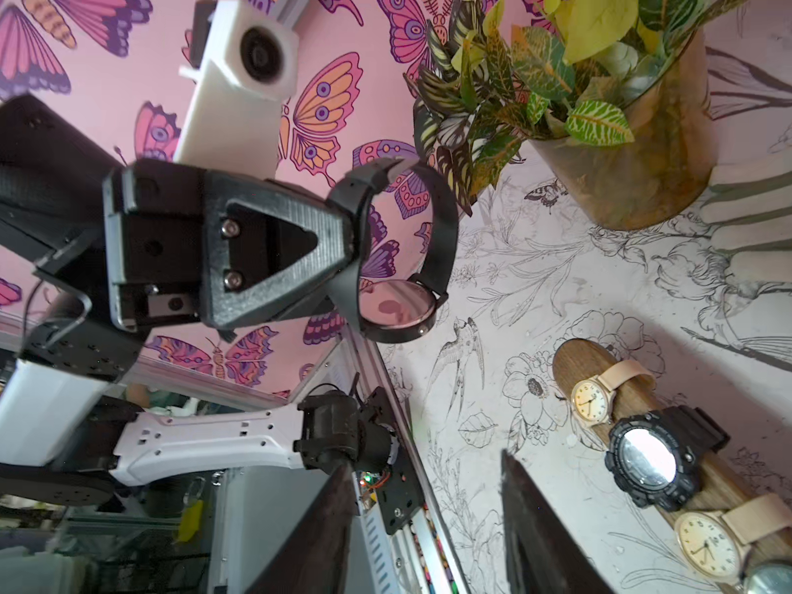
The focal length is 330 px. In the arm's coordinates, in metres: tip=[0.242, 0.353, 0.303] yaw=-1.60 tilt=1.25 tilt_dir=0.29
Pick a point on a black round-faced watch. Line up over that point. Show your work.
Black round-faced watch: pixel (660, 442)
Spot straight below the gripper: (683, 539)
Gap right in the picture ~ 0.027 m (measured parallel to the ground, though from here the point appears left of the landing spot)
Gap up in the picture ~ 0.044 m
Picture right, in the arm's axes = (cos(yaw), sin(yaw)) = (cos(-1.60), sin(-1.60)) = (-0.029, -1.000)
Picture up, in the arm's axes = (-sin(yaw), cos(yaw)) = (1.000, -0.029)
Move = gap right * picture right + gap up * picture up = 0.027 * (-0.029, -1.000) + 0.044 * (1.000, -0.029) = (0.043, -0.028) m
Goal = tip + move = (0.242, 0.353) + (0.043, -0.028) = (0.285, 0.325) m
Distance to move = sqrt(0.043**2 + (-0.028)**2) = 0.051 m
Already lined up (within 0.02 m)? 0.051 >= 0.02, so no
